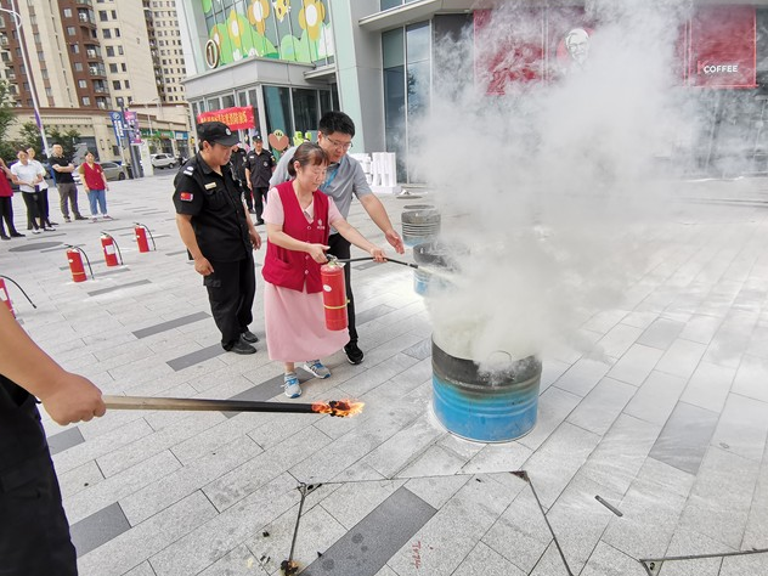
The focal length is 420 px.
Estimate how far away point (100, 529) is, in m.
2.164
